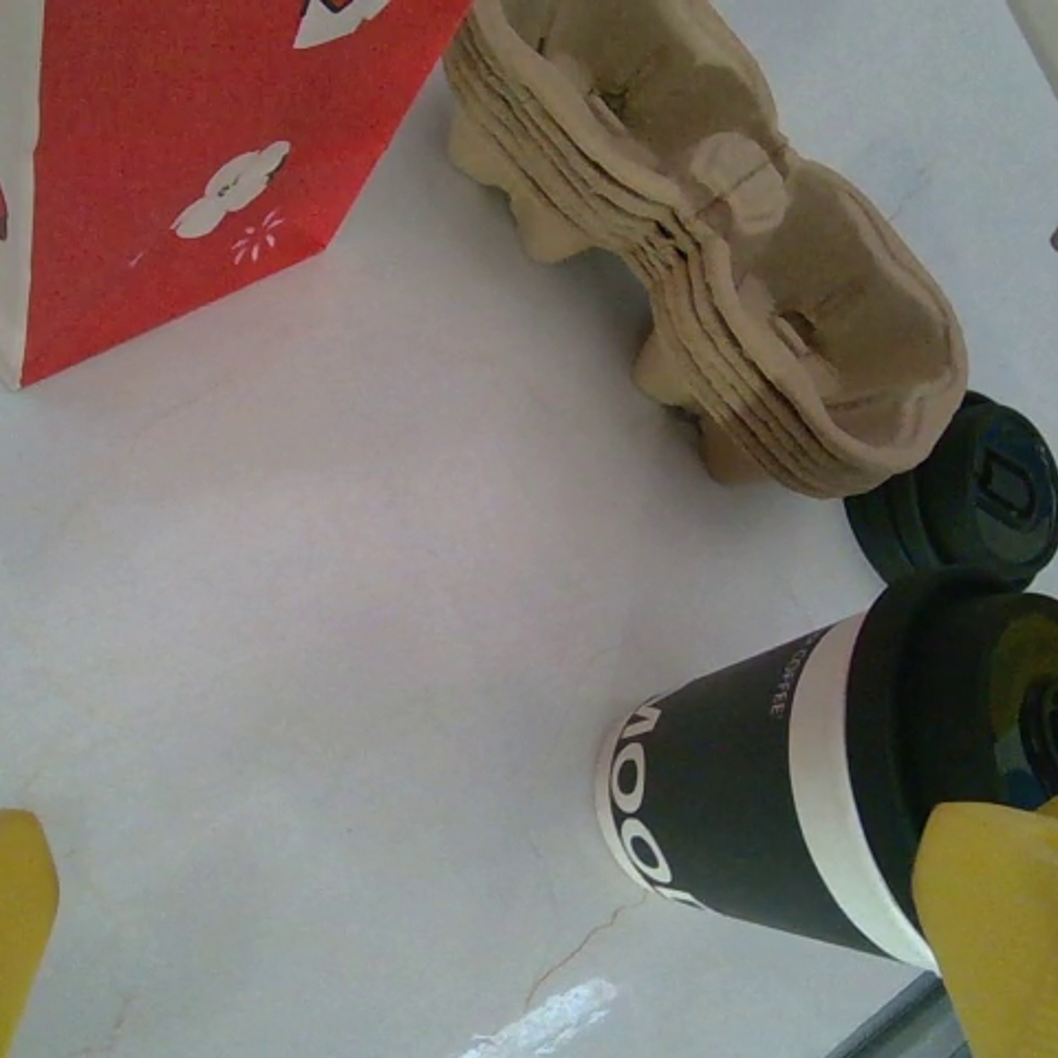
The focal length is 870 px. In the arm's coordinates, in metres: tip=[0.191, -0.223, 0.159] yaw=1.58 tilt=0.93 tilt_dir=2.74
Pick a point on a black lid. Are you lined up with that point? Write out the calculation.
Black lid: pixel (984, 505)
Going straight down, the gripper lands at: (209, 864)
Error right in the picture ≈ 0.272 m
Error up in the picture ≈ 0.128 m
Picture right, in the arm's axes = (cos(yaw), sin(yaw)) = (cos(1.58), sin(1.58)) = (-0.009, 1.000)
Picture up, in the arm's axes = (-sin(yaw), cos(yaw)) = (-1.000, -0.009)
Move = error right × picture right + error up × picture up = 0.272 × (-0.009, 1.000) + 0.128 × (-1.000, -0.009) = (-0.130, 0.271) m
New position = tip + move = (0.191, -0.223) + (-0.130, 0.271) = (0.061, 0.048) m
Length of the move = √((-0.130)² + 0.271²) = 0.301 m
Lined up (within 0.02 m)? 0.301 ≥ 0.02, so no
